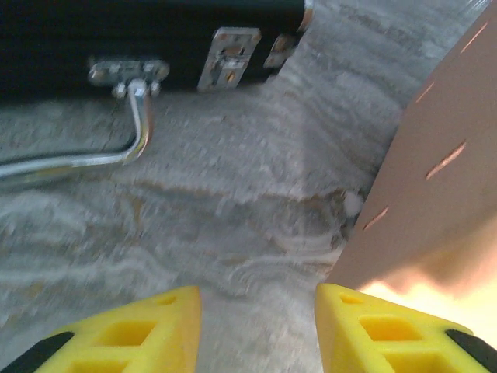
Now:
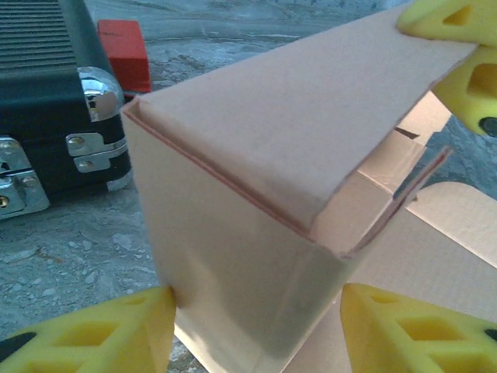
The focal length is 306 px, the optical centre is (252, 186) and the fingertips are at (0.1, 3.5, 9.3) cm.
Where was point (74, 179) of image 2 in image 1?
[254, 71]
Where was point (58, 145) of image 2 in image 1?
[270, 42]
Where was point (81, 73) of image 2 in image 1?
out of view
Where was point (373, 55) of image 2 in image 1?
out of view
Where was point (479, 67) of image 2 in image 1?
out of view
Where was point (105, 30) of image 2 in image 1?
out of view
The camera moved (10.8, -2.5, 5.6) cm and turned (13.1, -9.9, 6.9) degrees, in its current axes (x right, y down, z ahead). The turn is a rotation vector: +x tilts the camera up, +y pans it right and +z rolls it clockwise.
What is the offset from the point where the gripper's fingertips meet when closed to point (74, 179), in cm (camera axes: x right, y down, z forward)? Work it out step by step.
In image 1: (254, 71)
Lens distortion: small
Without the rotation = (254, 71) rotated by (-13.1, 9.9, -6.9) degrees = (297, 142)
Disparity in x = 297 - 74 = 223 px
Pixels from centre = 297 - 252 = 45 px
Depth = (focal length * move right - pixels from centre * move ahead) / disparity = (306 * 10.8 - 45 * 5.6) / 223 = (3304.8 - 252) / 223 = 3052.8 / 223 = 13.7 cm
Right of the camera = (x - centre x) * depth / focal length = (74 - 252) * 13.7 / 306 = -8.0 cm
Down from the camera = (y - centre y) * depth / focal length = (179 - 186) * 13.7 / 306 = -0.3 cm
Offset = (right, down, depth) - fingertips = (-8.0, -0.3, 13.7) - (0.1, 3.5, 9.3) = (-8.1, -3.8, 4.4) cm
Between the fingers? no
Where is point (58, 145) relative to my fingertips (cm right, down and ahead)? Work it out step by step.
In image 1: (270, 42)
Lens distortion: small
Without the rotation = (270, 42) rotated by (-13.1, 9.9, -6.9) degrees = (308, 114)
Disparity in x = 308 - 58 = 250 px
Pixels from centre = 308 - 252 = 56 px
Depth = (focal length * move right - pixels from centre * move ahead) / disparity = (306 * 10.8 - 56 * 5.6) / 250 = (3304.8 - 313.6) / 250 = 2991.2 / 250 = 12.0 cm
Right of the camera = (x - centre x) * depth / focal length = (58 - 252) * 12.0 / 306 = -7.6 cm
Down from the camera = (y - centre y) * depth / focal length = (145 - 186) * 12.0 / 306 = -1.6 cm
Offset = (right, down, depth) - fingertips = (-7.6, -1.6, 12.0) - (0.1, 3.5, 9.3) = (-7.7, -5.1, 2.7) cm
Between the fingers? no
